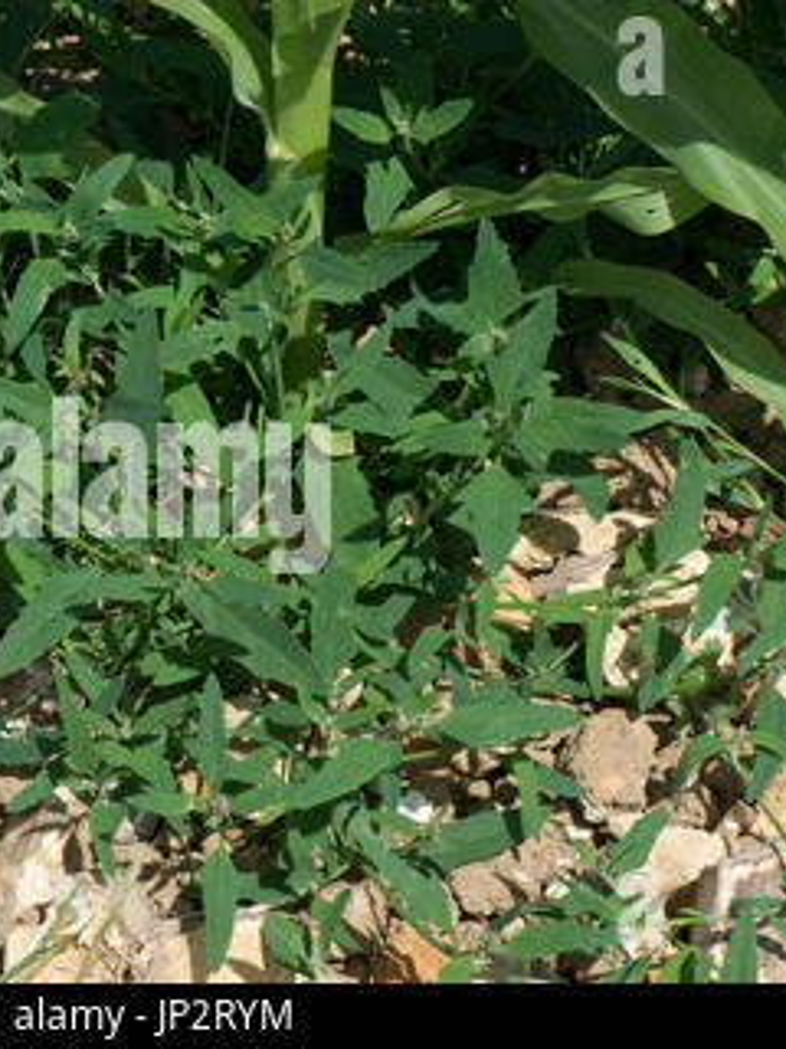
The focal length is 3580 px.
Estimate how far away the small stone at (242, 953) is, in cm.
114.1
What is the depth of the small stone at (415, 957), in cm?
113.6
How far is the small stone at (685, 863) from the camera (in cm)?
116.2
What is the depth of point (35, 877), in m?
1.169
